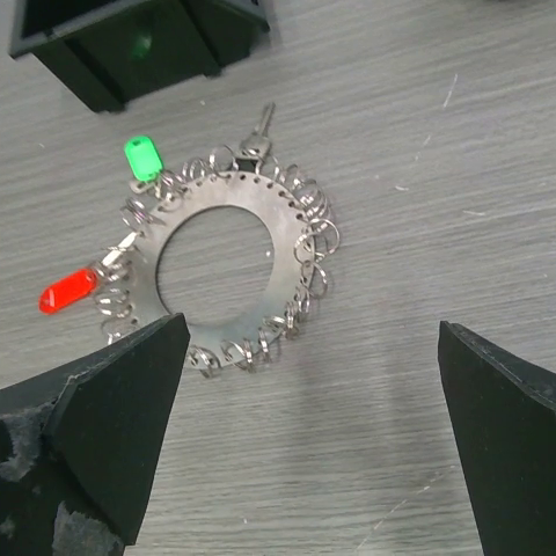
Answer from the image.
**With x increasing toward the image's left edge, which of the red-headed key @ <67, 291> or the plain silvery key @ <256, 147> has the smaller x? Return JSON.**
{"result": "the plain silvery key"}

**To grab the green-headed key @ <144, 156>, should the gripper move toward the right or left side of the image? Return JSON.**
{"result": "left"}

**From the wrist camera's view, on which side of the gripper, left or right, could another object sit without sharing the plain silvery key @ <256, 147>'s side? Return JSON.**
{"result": "right"}

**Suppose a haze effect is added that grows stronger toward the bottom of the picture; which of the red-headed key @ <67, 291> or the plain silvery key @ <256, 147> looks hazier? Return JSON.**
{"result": "the red-headed key"}

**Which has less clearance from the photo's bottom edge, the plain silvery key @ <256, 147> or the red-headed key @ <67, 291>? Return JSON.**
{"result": "the red-headed key"}

